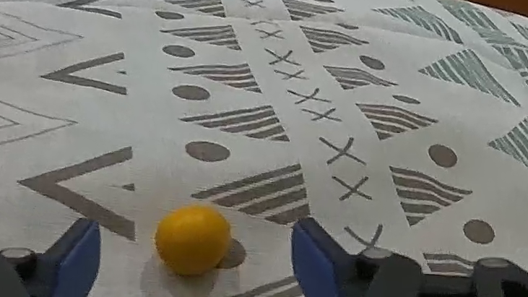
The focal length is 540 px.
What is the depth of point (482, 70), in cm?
35.8
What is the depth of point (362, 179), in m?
0.231
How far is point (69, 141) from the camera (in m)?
0.220
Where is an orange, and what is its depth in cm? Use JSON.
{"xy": [193, 240], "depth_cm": 17.5}
